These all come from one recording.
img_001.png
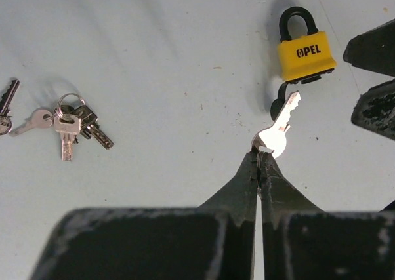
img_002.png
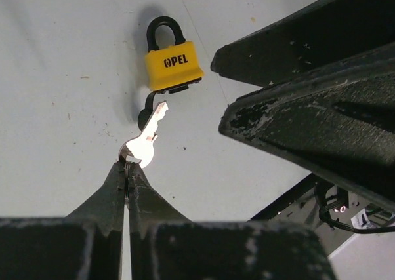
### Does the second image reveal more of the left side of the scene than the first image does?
no

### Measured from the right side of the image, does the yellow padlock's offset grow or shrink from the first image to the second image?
grow

